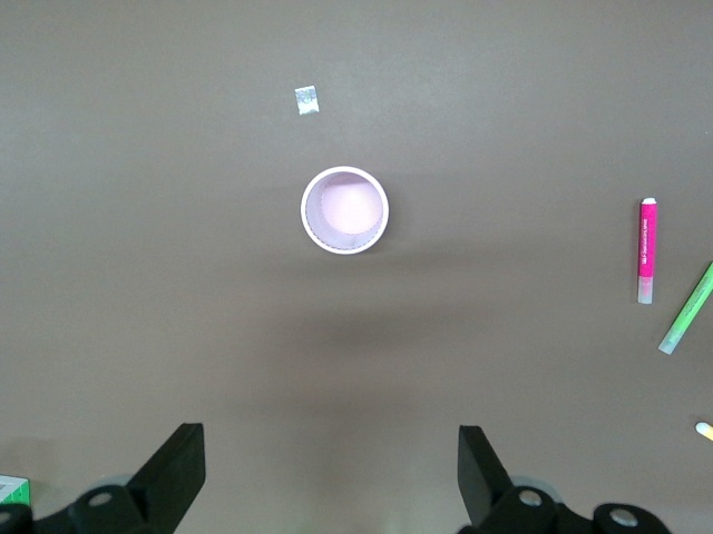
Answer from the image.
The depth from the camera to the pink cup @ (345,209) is 0.533 m.
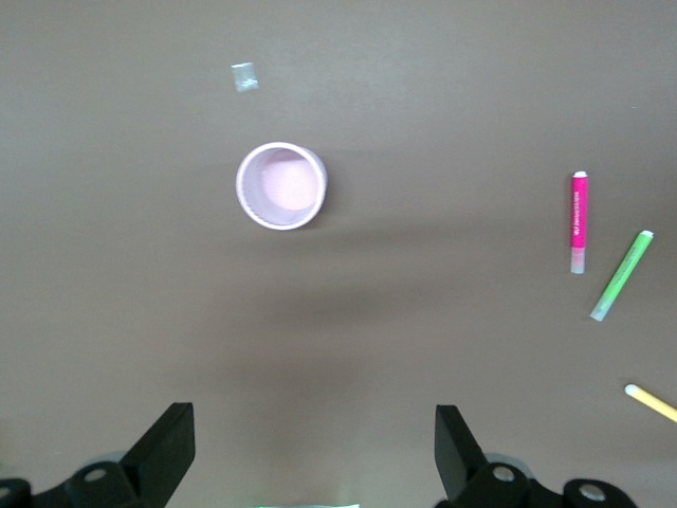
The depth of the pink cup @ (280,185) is 0.513 m.
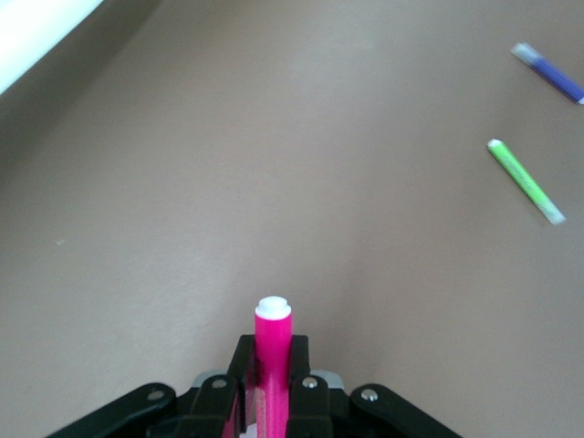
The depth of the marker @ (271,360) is 0.149 m.
